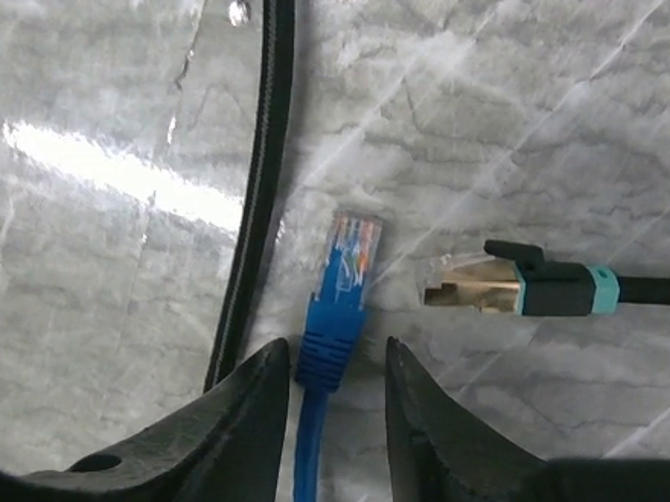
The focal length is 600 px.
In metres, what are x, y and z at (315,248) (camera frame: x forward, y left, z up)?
(0.145, 0.004, 0.000)

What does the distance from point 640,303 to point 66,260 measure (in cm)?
13.9

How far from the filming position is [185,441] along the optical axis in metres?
0.084

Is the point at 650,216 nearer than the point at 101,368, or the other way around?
the point at 650,216

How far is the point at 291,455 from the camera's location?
160 millimetres

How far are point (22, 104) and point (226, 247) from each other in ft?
0.190

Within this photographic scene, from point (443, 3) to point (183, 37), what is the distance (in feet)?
0.187

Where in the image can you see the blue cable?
(326,335)

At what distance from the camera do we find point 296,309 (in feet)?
0.489

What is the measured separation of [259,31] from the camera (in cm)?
13.3

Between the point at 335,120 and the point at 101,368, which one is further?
the point at 101,368

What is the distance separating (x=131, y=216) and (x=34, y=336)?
0.045 meters

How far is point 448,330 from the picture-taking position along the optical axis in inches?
5.73

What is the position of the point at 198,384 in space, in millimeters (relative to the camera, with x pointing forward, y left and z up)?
(158, 36, -35)

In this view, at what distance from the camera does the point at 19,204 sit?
0.151m

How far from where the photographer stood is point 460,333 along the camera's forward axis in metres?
0.146

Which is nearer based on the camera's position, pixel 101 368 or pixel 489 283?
pixel 489 283

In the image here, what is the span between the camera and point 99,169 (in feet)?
0.479
